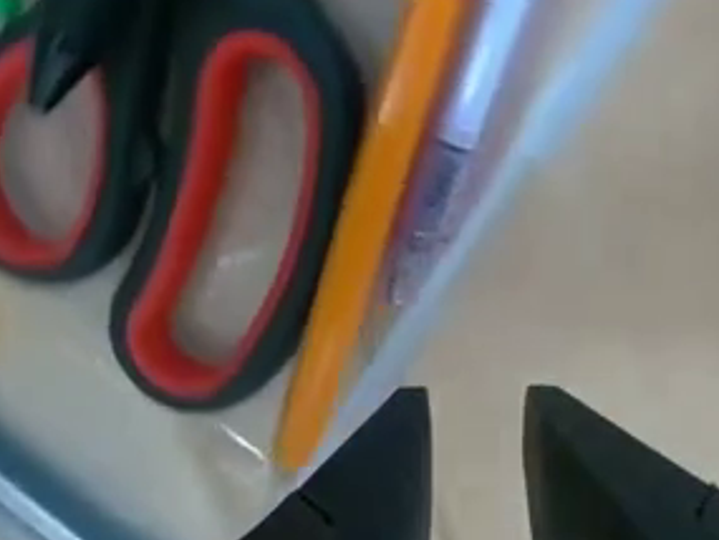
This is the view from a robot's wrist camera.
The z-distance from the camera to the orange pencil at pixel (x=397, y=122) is 5 inches.
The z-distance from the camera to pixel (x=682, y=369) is 5 inches.
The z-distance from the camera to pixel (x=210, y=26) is 5 inches.
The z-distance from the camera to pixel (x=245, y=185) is 6 inches.
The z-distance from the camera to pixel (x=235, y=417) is 6 inches.
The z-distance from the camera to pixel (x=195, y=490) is 6 inches.
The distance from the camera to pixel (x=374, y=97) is 5 inches.
